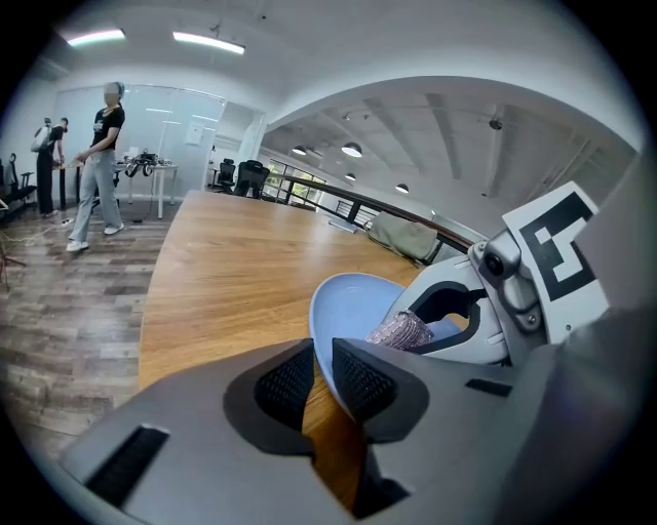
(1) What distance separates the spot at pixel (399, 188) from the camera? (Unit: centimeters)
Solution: 485.2 centimeters.
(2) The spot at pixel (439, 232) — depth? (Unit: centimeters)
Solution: 71.8 centimeters.
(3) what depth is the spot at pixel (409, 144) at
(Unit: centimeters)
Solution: 333.5 centimeters.
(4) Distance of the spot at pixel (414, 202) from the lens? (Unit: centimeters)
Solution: 478.3 centimeters.
